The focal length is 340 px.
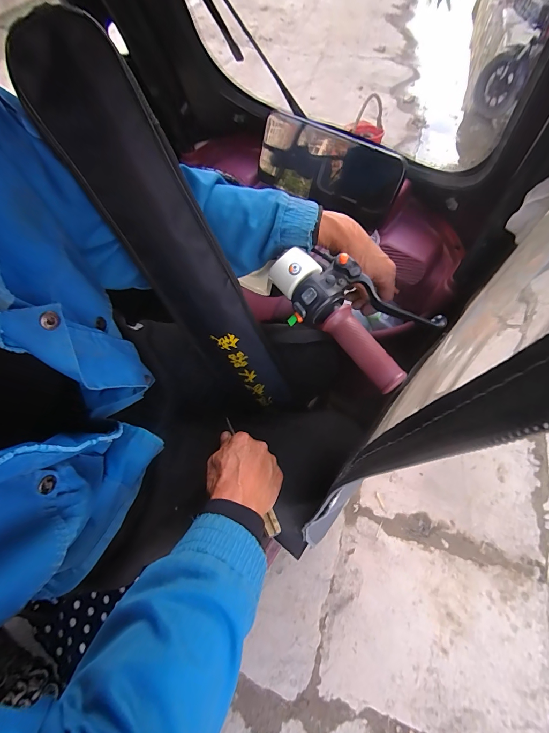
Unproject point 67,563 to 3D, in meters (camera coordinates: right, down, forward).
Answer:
(-0.246, 0.235, 0.407)

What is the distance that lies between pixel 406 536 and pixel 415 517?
0.070 m

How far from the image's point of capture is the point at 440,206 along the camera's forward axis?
0.612 m

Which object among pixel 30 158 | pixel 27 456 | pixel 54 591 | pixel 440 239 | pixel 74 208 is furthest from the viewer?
pixel 440 239

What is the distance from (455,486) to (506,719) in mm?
596

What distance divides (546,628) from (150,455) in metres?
1.293

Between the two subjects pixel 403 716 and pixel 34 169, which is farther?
pixel 403 716

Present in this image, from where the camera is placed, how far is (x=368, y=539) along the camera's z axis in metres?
1.110

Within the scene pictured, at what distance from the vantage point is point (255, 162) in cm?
81.0

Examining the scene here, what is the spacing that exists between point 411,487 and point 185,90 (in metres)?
1.282

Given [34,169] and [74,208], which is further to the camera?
[74,208]

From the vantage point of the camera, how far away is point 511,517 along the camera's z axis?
1143 millimetres

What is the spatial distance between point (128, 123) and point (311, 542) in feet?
3.026

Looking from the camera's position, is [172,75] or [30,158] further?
[172,75]

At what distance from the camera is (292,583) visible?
40.98 inches

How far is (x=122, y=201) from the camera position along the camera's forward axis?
1.099 ft

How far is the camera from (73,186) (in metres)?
0.328

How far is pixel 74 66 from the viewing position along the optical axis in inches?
10.44

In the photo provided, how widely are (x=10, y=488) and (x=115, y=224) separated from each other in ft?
0.850

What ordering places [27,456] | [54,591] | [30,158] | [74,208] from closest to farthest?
[27,456]
[30,158]
[74,208]
[54,591]

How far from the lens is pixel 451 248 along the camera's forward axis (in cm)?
61.5

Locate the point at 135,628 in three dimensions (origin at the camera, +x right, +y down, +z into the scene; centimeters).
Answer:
(-11.3, 21.3, 27.7)

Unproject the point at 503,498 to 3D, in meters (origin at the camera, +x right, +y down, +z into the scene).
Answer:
(0.797, 0.458, 1.181)
